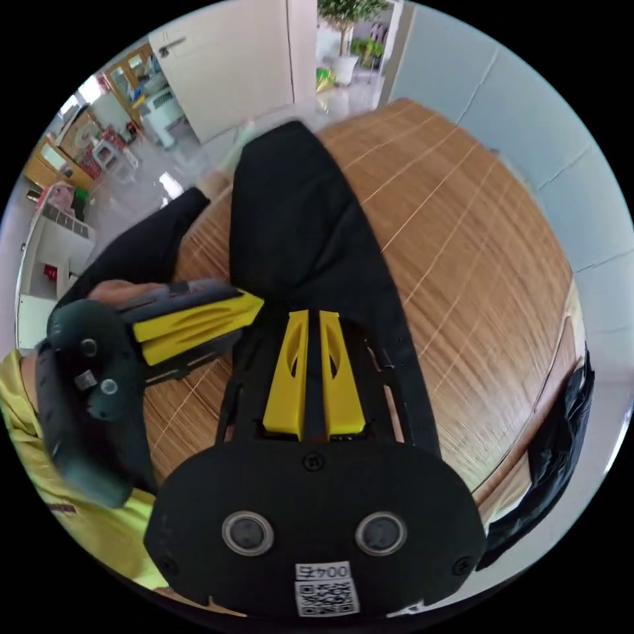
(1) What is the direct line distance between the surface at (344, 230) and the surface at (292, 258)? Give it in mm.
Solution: roughly 91mm
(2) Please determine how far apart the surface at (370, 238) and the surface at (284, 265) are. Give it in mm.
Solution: roughly 137mm
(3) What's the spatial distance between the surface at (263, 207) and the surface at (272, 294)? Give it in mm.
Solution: roughly 149mm
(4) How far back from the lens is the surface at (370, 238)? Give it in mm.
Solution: roughly 261mm
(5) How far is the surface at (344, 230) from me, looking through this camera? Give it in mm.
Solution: roughly 260mm
